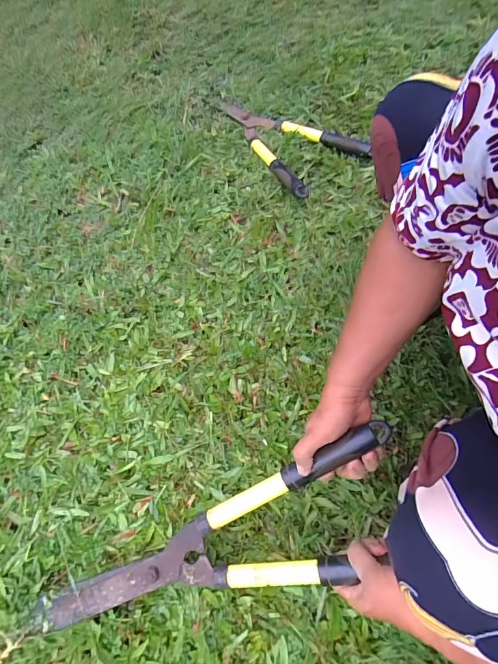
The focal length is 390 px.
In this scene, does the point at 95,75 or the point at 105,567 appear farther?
the point at 95,75

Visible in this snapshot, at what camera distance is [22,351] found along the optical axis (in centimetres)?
67.5

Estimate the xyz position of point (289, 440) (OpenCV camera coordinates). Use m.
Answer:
(0.061, 0.163, 0.592)

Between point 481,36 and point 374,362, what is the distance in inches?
42.78

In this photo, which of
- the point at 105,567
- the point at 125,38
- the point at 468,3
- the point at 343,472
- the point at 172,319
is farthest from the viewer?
the point at 125,38

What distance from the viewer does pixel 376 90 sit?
3.055 feet

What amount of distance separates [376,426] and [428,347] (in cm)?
24.8

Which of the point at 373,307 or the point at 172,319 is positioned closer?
the point at 373,307

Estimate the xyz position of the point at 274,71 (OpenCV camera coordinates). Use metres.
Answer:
(0.067, -0.672, 1.000)

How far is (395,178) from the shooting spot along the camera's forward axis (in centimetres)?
47.0

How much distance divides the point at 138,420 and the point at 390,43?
110.1cm

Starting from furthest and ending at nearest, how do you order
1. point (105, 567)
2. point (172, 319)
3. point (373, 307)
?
point (172, 319), point (105, 567), point (373, 307)

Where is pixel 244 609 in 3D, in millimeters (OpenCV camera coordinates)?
(-6, 357, 511)

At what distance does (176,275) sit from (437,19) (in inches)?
40.01

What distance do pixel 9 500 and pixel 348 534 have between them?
1.606 ft

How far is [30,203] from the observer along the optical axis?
2.838 ft

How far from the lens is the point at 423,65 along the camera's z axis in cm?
98.1

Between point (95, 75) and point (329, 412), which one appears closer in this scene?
point (329, 412)

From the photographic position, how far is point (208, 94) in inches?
39.31

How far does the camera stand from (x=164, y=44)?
1.115 m

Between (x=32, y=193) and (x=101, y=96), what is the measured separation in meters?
0.364

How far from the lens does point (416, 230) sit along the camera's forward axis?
32.2 cm

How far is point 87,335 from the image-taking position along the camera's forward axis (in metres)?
0.691
